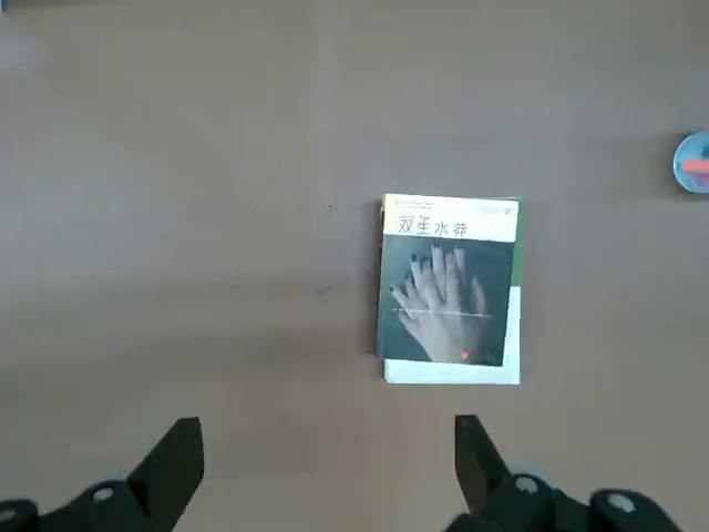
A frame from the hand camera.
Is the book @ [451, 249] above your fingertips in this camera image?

Yes.

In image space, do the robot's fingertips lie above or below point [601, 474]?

Above.

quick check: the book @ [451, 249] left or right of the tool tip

Right.

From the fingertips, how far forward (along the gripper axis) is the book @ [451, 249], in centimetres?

38.8 cm.

